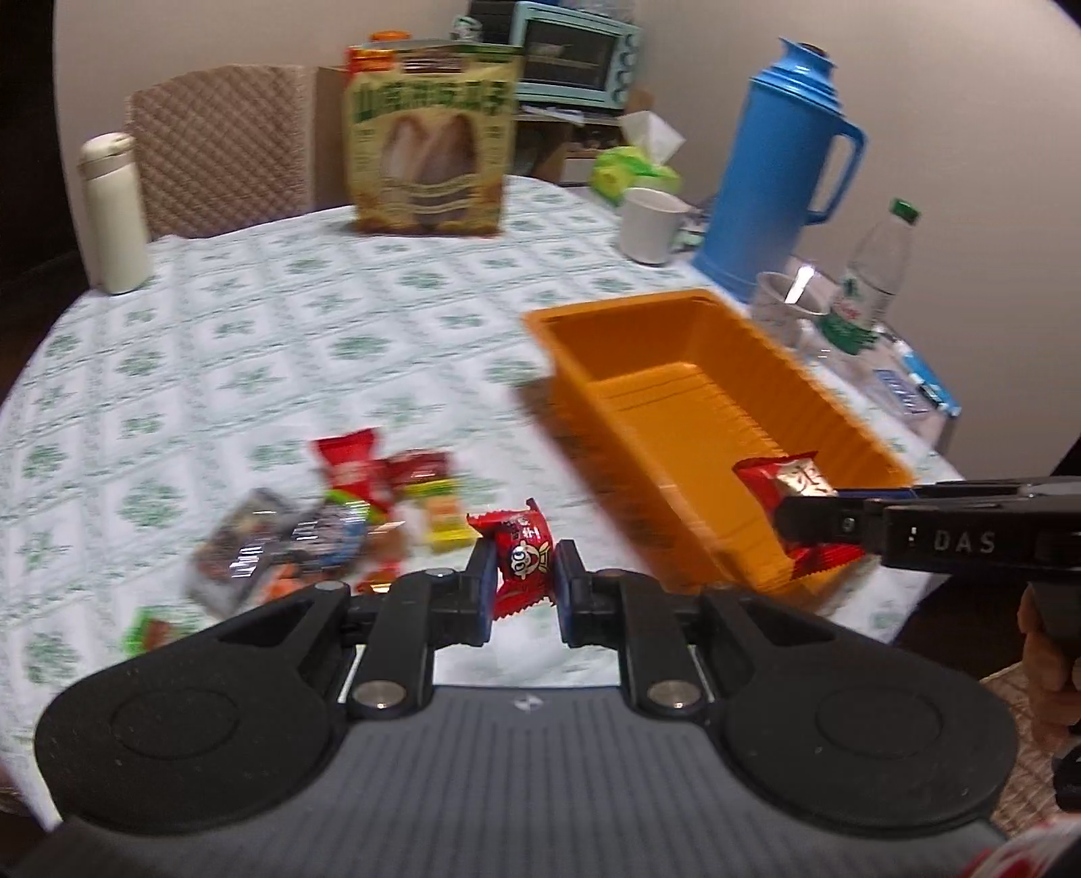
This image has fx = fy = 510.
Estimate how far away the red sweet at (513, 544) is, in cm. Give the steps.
Actual span ~ 3.0 cm
Opposite edges: (504, 510), (530, 605)
Apparent span = sqrt((530 - 504)**2 + (605 - 510)**2) = 98 px
Distance from the camera = focal length * actual span / apparent span = 510 * 3.0 / 98 = 15.6 cm
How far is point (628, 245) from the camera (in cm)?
61.6
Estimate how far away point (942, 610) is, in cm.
96.4
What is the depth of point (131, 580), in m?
0.229
